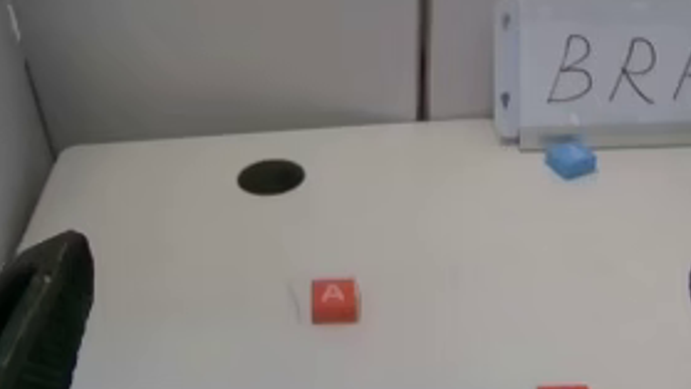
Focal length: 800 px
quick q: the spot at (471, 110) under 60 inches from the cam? yes
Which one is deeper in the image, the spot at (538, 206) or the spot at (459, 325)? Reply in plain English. I think the spot at (538, 206).
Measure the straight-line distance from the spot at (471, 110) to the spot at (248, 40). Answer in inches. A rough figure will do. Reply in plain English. Around 9 inches, point to point.
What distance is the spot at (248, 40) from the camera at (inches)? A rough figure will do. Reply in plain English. I'd estimate 29 inches.
